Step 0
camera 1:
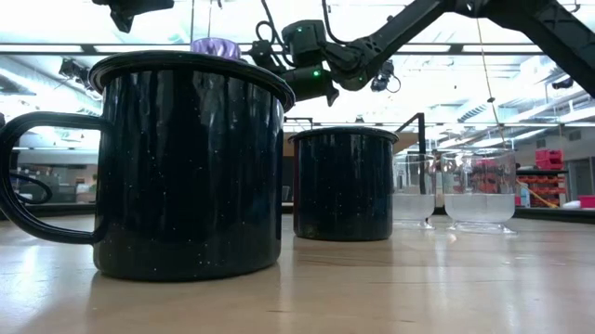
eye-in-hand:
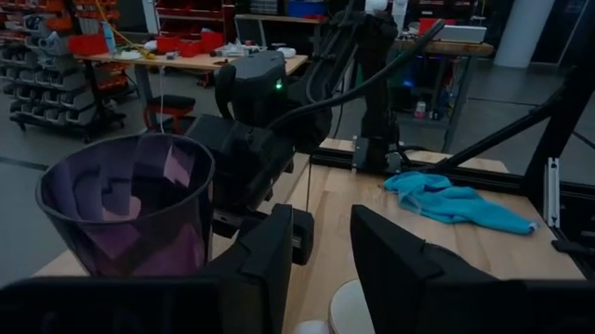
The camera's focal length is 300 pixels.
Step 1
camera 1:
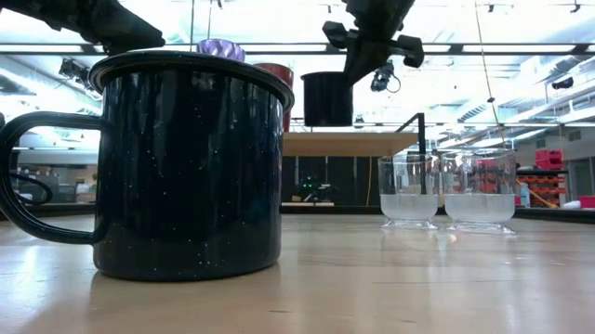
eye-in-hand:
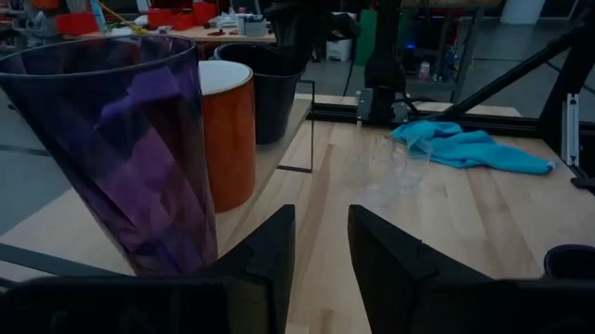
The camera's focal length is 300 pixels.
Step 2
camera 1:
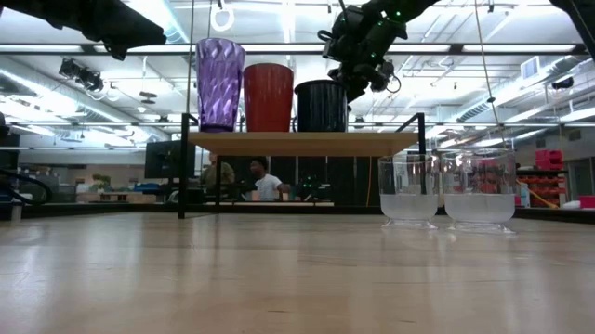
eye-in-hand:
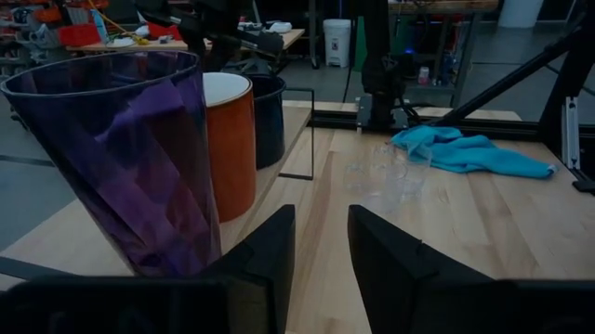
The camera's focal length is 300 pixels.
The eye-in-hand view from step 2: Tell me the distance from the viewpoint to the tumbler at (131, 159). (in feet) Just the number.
0.5

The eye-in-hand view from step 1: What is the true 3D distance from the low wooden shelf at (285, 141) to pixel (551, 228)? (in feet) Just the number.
1.4

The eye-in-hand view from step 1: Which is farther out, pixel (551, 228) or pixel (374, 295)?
pixel (551, 228)

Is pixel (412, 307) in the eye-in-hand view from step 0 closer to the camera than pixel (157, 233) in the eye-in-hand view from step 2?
yes

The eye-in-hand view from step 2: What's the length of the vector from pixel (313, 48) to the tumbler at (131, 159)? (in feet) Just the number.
14.3

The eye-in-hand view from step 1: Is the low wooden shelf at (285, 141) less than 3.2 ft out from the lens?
yes

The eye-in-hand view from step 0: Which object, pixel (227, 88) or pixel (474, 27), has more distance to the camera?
pixel (474, 27)

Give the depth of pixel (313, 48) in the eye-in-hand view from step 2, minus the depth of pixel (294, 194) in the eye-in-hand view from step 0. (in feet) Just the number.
11.3

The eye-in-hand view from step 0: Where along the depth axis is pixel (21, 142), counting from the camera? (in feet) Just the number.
9.3

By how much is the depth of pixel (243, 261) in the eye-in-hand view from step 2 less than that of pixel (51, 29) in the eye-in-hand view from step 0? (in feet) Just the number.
8.0

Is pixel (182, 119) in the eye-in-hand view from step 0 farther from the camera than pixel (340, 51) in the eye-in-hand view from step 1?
no

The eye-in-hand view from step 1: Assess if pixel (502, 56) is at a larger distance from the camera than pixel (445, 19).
yes

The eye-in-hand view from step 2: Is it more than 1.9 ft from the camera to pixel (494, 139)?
yes

